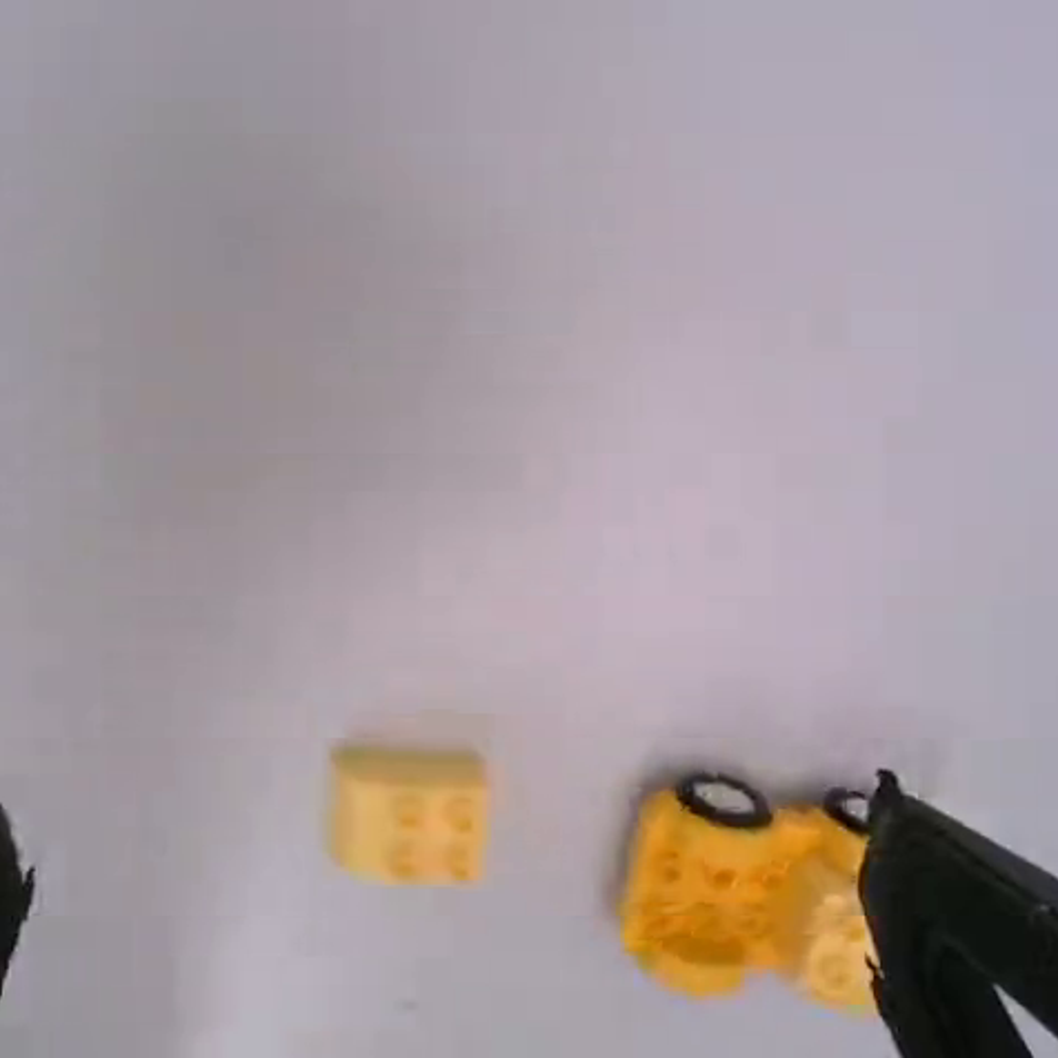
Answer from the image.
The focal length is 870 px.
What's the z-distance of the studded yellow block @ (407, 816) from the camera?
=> 25.4 centimetres
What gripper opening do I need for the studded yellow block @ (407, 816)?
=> 5.0 centimetres
